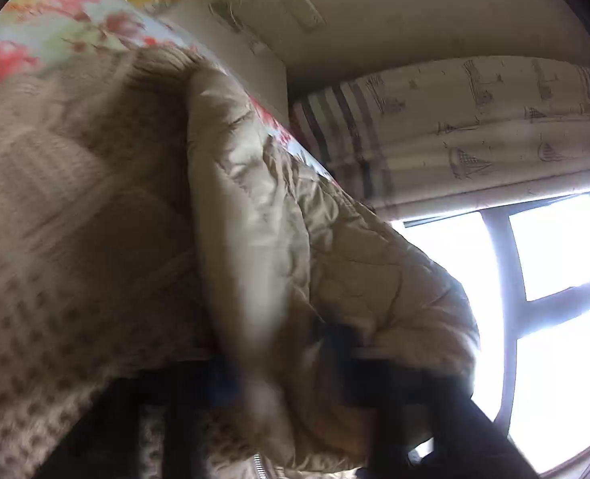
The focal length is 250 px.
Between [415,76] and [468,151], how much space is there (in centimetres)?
31.0

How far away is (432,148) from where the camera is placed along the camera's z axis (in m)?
0.619

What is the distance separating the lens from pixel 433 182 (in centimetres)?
57.0

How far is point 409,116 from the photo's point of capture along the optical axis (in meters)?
0.700

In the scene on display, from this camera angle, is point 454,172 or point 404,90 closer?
point 454,172

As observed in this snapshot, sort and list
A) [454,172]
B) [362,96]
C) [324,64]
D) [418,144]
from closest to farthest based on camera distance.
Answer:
[454,172]
[418,144]
[362,96]
[324,64]

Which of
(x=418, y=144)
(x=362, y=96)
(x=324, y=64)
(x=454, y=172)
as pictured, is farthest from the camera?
(x=324, y=64)

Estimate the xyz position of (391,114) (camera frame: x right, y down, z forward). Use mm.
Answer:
(328, -421, 715)

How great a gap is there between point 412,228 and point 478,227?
32.0 cm

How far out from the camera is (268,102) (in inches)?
24.93

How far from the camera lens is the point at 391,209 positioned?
62.6cm

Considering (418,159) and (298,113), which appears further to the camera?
(298,113)

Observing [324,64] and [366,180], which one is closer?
[366,180]

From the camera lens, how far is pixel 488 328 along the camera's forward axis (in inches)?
29.09

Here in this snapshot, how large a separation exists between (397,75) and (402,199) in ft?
1.511

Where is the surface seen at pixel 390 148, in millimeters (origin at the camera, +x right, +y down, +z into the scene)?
(287, -274, 671)

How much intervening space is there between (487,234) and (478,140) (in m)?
0.484

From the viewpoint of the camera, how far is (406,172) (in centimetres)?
65.6

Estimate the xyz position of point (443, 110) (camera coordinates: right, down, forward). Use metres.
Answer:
(0.506, -0.440, 0.646)

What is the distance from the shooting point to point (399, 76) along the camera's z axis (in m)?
0.648

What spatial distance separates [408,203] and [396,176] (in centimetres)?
10.7

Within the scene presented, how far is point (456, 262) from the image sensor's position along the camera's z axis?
0.903 meters

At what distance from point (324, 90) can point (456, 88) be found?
47.8 cm
